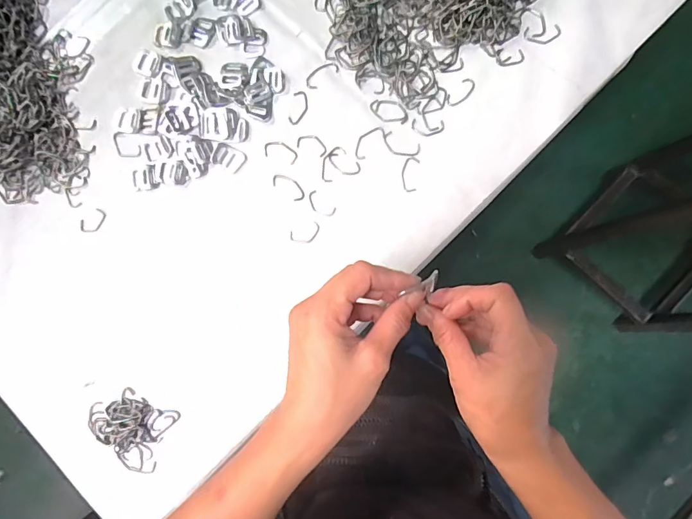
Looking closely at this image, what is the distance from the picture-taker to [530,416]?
0.881 ft

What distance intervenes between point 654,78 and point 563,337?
2.508ft

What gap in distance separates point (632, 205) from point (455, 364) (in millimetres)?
1124

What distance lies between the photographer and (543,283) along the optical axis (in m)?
1.258

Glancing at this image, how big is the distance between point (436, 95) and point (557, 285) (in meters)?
0.965

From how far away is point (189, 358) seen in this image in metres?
0.438

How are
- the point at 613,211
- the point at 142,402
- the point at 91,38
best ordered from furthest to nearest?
the point at 613,211, the point at 91,38, the point at 142,402

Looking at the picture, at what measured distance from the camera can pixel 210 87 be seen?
458 millimetres

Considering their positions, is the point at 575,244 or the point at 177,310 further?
the point at 575,244

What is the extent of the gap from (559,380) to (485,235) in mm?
455

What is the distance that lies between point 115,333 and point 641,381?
1.320 m

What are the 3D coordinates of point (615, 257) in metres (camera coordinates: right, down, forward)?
(0.737, -0.006, 1.235)

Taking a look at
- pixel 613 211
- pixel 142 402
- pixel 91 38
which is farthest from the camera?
pixel 613 211

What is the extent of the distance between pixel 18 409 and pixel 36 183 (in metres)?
0.236

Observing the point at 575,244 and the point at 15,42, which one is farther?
the point at 575,244

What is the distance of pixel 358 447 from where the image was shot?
386mm

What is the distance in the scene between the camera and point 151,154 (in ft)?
1.498

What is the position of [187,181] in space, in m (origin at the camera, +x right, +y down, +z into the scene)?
(-0.167, -0.082, 0.451)

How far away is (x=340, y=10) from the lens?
468 millimetres

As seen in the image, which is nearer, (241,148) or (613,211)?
(241,148)

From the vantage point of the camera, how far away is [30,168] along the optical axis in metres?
0.453

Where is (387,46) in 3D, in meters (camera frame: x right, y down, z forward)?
(0.042, -0.224, 0.461)

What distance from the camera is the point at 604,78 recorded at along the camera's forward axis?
0.454 meters
